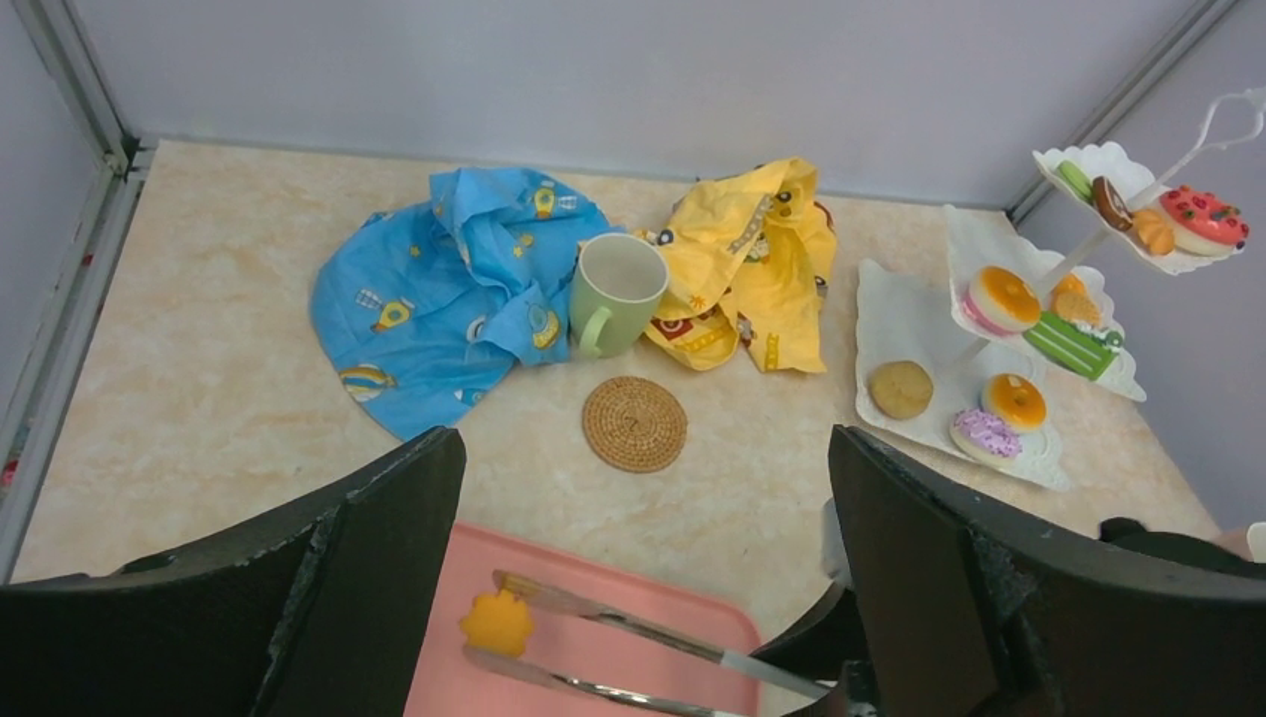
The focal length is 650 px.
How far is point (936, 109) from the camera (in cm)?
83.6
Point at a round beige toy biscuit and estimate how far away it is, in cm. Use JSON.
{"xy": [899, 384], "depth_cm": 66.0}
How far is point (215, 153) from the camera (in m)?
0.653
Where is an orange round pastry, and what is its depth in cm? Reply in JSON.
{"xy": [1012, 399], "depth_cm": 69.5}
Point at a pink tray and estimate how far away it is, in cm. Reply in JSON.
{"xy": [591, 650], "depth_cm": 47.4}
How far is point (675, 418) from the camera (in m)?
0.609
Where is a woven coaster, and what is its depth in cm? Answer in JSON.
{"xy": [630, 417], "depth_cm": 59.6}
